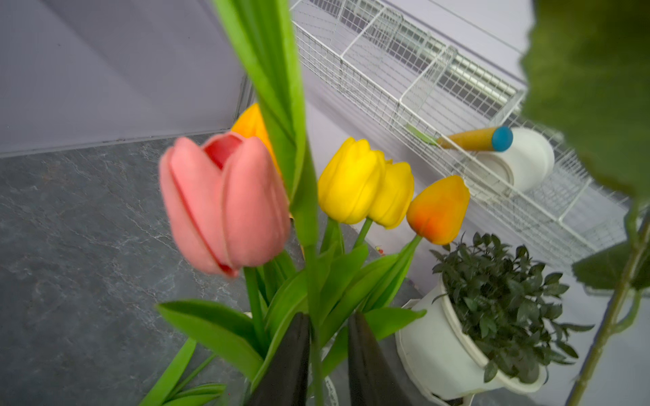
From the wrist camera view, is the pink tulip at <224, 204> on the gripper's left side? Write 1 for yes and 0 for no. 1
